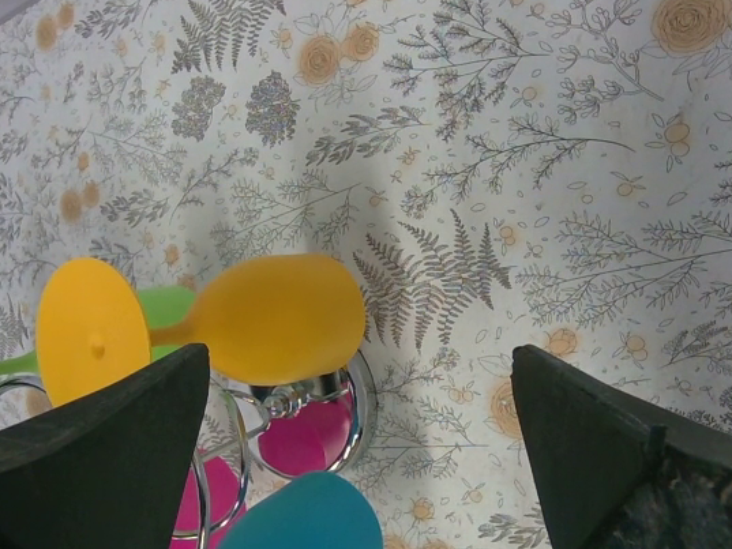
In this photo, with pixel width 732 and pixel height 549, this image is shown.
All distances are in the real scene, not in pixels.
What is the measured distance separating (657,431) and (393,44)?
38.1 cm

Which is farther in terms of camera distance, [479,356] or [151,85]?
[151,85]

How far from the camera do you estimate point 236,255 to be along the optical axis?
493 millimetres

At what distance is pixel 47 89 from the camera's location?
24.46 inches

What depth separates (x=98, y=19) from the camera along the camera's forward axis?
0.57 meters

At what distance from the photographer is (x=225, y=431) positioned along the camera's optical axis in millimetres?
513

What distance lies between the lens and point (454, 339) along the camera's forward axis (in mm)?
396

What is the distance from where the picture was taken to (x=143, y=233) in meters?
0.55

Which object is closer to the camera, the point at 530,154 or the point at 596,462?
the point at 596,462

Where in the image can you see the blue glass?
(289, 541)

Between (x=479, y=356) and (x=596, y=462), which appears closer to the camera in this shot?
(x=596, y=462)

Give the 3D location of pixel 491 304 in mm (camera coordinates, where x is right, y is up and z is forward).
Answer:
(89, -22, 381)

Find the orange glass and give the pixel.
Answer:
(269, 316)

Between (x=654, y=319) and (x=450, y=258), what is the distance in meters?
0.14

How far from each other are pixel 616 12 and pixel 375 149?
18.4 centimetres

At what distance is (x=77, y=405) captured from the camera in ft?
0.32

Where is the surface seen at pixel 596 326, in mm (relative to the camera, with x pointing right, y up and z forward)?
(151, -34, 349)

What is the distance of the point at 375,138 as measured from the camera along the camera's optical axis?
1.375ft

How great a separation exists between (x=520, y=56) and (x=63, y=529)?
0.37 meters
